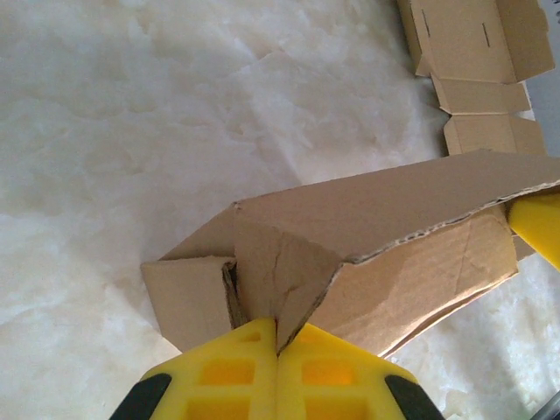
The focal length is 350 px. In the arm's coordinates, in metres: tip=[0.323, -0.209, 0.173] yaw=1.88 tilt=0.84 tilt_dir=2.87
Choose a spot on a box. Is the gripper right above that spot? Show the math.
Box: at (353, 283)
Where the gripper would land: (185, 316)
Offset right in the image ≈ 0.035 m
Offset up in the image ≈ 0.015 m
Image right, in the arm's axes = (cos(yaw), sin(yaw)) = (cos(1.88), sin(1.88)) = (-0.304, 0.953)
Image up, in the arm's axes = (-sin(yaw), cos(yaw)) = (-0.953, -0.304)
Move = offset right × image right + offset up × image up = 0.035 × (-0.304, 0.953) + 0.015 × (-0.953, -0.304) = (-0.025, 0.029) m
New position = tip + move = (0.323, -0.209) + (-0.025, 0.029) = (0.298, -0.180) m
Length of the move = √((-0.025)² + 0.029²) = 0.038 m
Lined up (within 0.02 m)? 0.038 ≥ 0.02, so no
